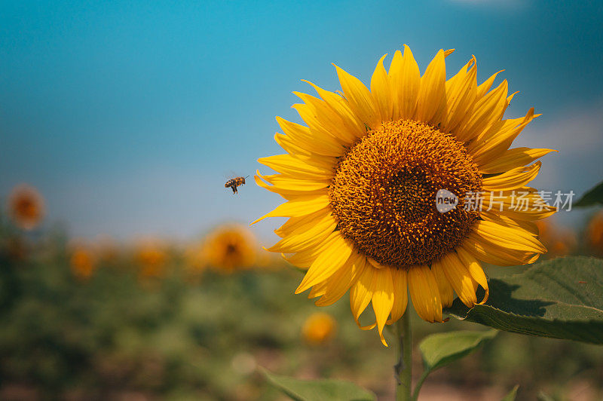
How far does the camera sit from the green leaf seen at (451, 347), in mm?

314 millimetres

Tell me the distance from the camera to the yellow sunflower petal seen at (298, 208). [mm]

291 millimetres

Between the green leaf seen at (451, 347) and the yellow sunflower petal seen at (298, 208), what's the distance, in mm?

132 millimetres

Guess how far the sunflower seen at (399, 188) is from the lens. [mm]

296 millimetres

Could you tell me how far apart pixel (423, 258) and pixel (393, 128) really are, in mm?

79 millimetres

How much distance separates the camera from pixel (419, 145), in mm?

294 millimetres

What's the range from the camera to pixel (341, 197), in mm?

297 millimetres

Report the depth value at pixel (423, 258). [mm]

290 millimetres

